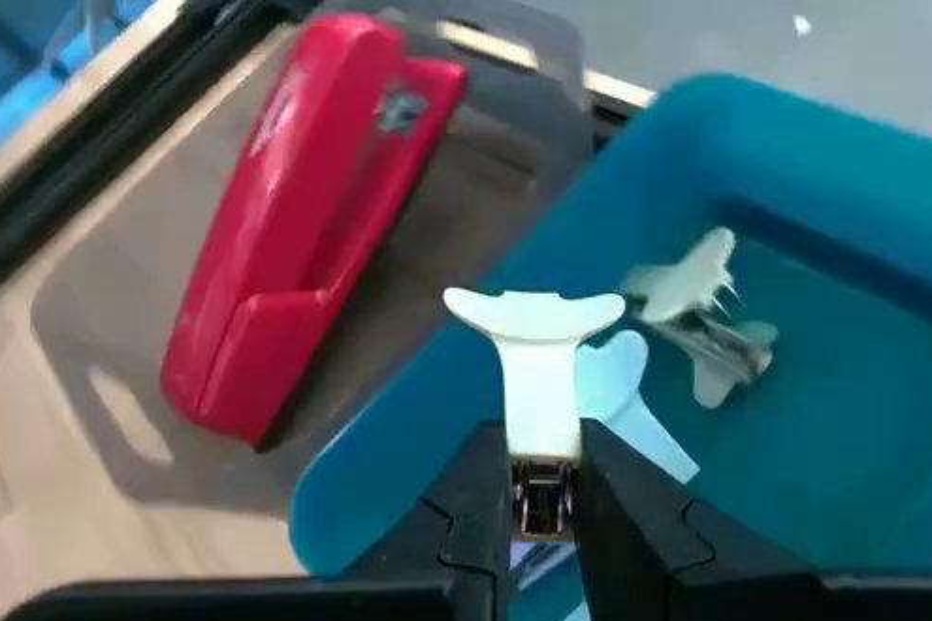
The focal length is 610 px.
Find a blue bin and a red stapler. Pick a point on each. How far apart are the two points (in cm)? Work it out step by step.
Blue bin: at (904, 262), depth ≈ 18.0 cm
Red stapler: at (360, 104), depth ≈ 22.8 cm
Difference across the image ≈ 18.4 cm
Depth difference = 22.8 - 18.0 = 4.8 cm
Total distance = √(difference across the image² + depth difference²) = √(18.4² + 4.8²) = 19.0 cm
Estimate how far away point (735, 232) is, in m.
0.224
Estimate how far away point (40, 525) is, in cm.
29.1
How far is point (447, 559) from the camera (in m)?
0.060
